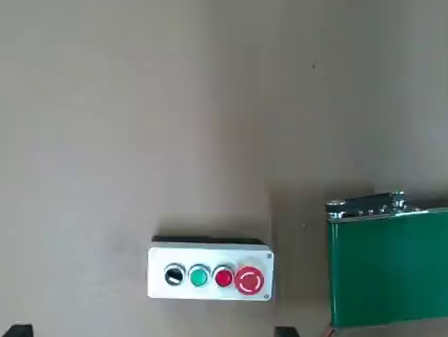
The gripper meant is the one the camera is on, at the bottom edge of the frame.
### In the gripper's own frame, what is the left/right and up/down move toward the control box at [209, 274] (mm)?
The gripper should go 44 millimeters right and 97 millimeters down.

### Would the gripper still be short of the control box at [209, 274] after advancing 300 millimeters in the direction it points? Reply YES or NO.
YES

